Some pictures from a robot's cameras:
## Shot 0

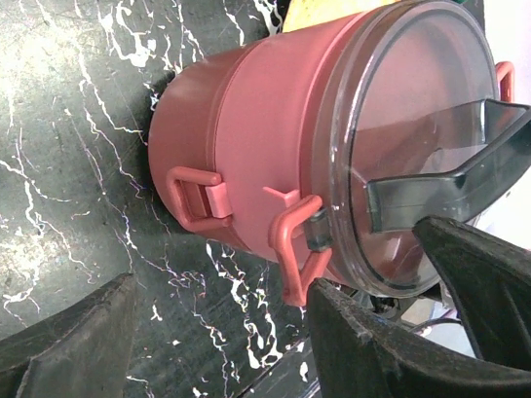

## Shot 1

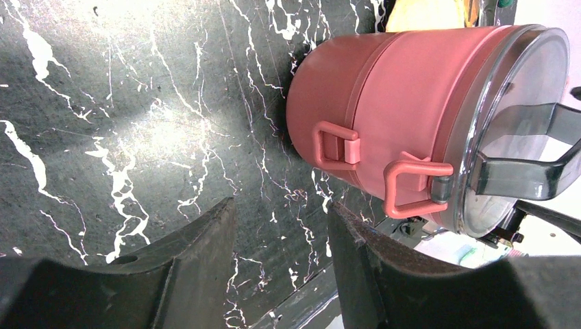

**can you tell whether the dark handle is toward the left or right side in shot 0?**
right

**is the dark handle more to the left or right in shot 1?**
right

